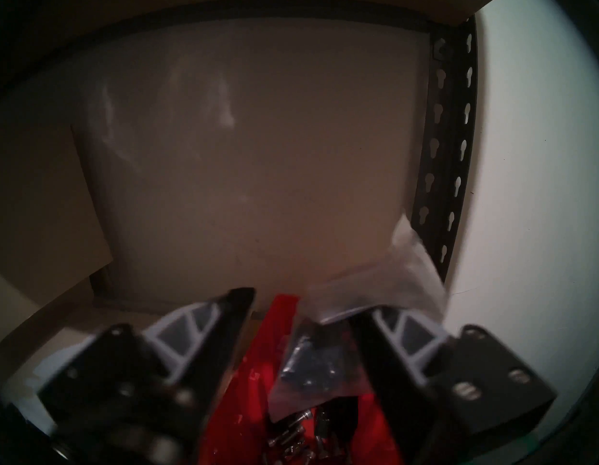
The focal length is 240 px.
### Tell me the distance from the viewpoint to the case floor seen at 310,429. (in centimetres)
~16.8 centimetres

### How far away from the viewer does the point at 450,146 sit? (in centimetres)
~23.3 centimetres

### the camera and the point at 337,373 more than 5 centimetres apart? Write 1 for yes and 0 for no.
1

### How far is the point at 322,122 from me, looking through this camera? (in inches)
~10.0 inches

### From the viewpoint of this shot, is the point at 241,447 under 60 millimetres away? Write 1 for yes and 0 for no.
0

